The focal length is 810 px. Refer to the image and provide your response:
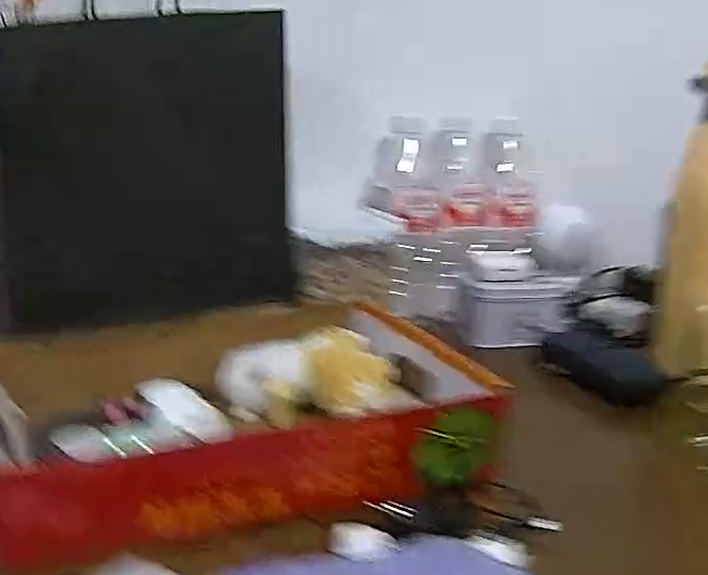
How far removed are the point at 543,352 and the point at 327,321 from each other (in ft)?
0.71

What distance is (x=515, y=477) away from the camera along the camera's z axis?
21.17 inches

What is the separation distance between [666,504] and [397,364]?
233 millimetres

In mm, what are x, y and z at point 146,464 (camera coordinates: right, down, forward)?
(-108, 92, 406)

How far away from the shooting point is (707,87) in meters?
0.71

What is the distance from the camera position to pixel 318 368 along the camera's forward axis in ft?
2.00

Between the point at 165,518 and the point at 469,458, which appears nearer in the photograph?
the point at 165,518

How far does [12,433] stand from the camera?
51.1 cm

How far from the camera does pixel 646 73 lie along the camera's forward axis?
3.119ft

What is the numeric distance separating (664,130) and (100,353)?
75.3 centimetres

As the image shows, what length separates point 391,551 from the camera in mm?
428

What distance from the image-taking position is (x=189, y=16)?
64.8cm

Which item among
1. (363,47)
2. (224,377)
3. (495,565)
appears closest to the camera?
(495,565)

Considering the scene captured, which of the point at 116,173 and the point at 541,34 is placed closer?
the point at 116,173

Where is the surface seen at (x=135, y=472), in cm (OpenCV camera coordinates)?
(-11.4, 9.6, 40.5)

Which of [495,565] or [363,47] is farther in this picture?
[363,47]

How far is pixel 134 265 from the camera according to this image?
0.68 meters

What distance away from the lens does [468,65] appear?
2.828 ft

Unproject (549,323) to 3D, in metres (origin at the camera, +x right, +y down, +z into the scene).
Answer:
(0.201, 0.032, 0.816)

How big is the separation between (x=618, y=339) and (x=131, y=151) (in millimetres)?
540

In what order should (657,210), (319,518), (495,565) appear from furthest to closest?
(657,210), (319,518), (495,565)

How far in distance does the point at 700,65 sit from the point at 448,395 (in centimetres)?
69.2

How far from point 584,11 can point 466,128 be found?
0.22 m
